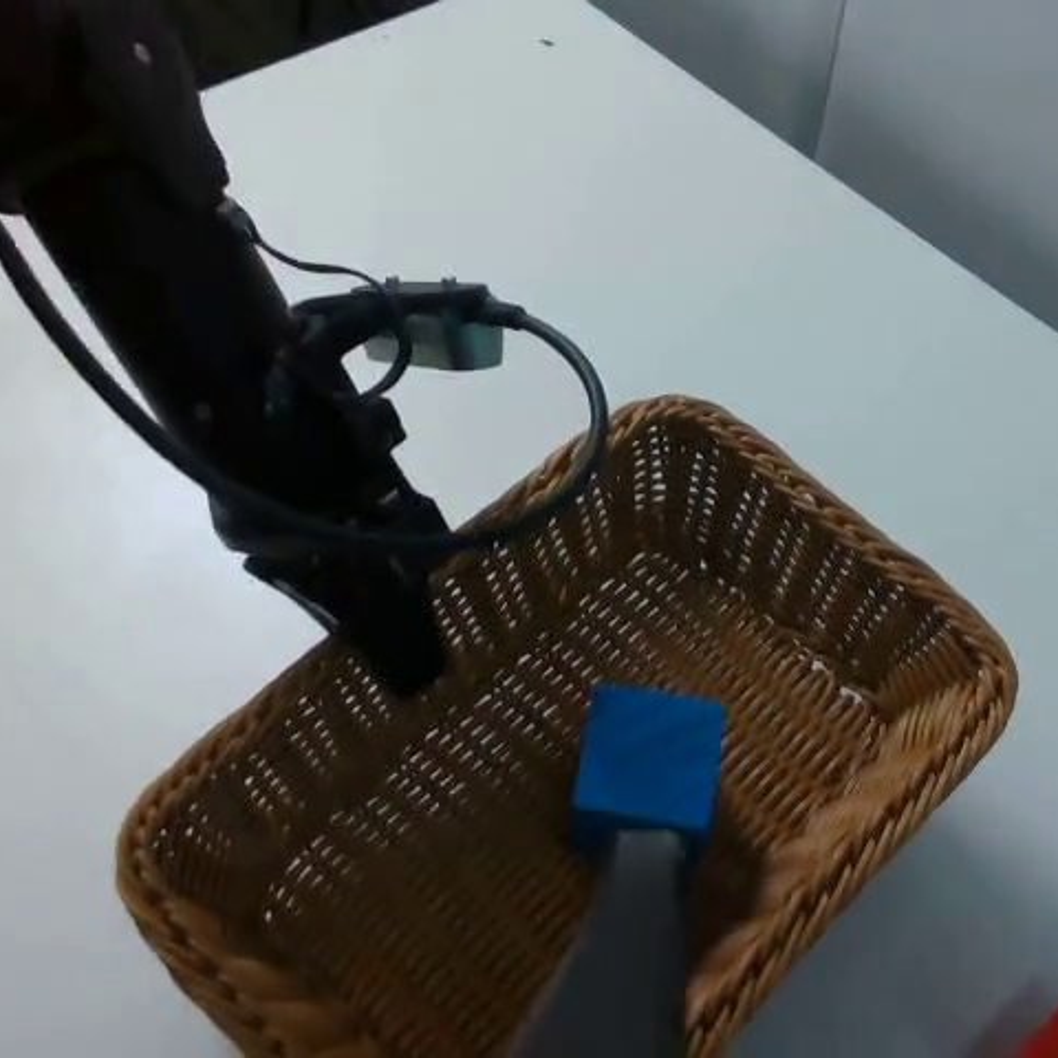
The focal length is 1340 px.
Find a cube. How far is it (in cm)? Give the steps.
Position in the image: (649, 761)
Opposite edges: (580, 762), (719, 775)
Size in pixels = √((719 − 580)² + (775 − 762)²) = 140 px
Real size ≈ 4.9 cm
Distance from the camera = focal length × real size / size in pixels = 1340 × 4.9 / 140 = 46.9 cm
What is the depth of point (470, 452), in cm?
67.5
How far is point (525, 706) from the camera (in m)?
0.573
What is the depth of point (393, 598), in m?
0.474
